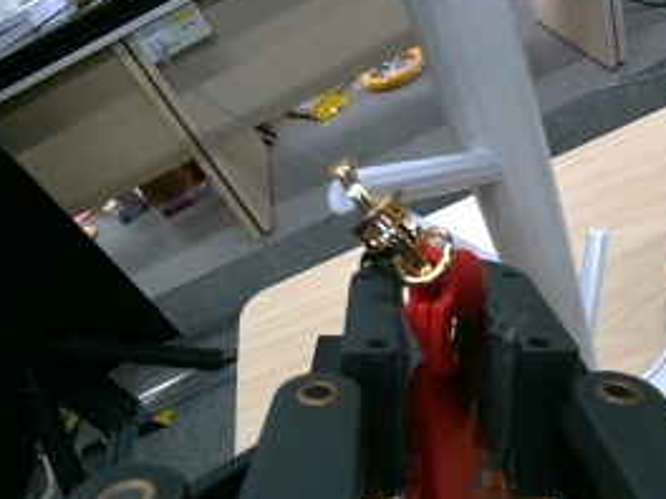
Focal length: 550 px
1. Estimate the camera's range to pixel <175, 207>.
Roughly 215.4 centimetres.
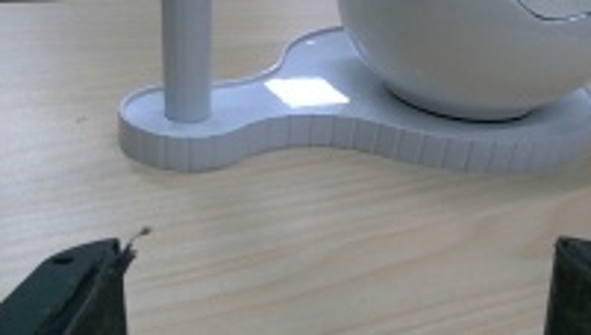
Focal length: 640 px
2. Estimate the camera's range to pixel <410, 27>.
Roughly 26.5 centimetres.
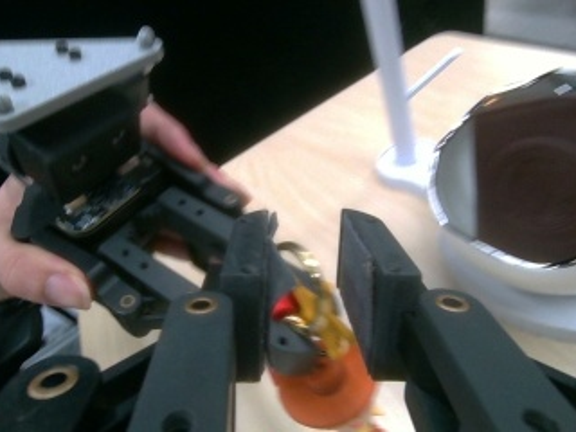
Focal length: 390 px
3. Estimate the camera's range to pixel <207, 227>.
Roughly 16.8 centimetres.
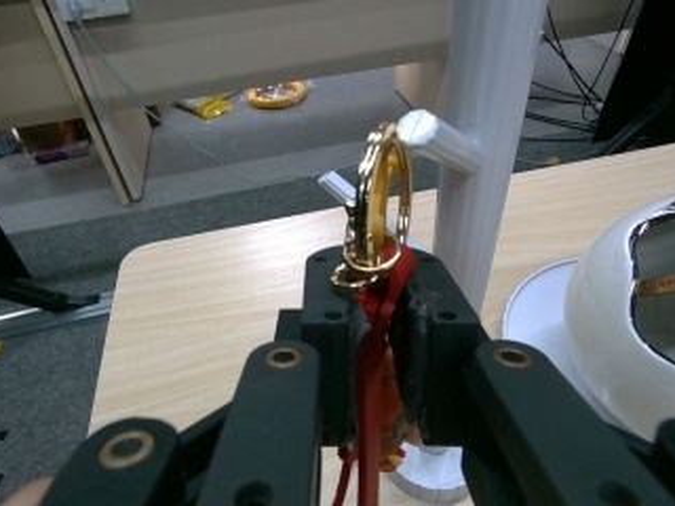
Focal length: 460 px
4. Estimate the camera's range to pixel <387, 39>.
Roughly 142.8 centimetres.
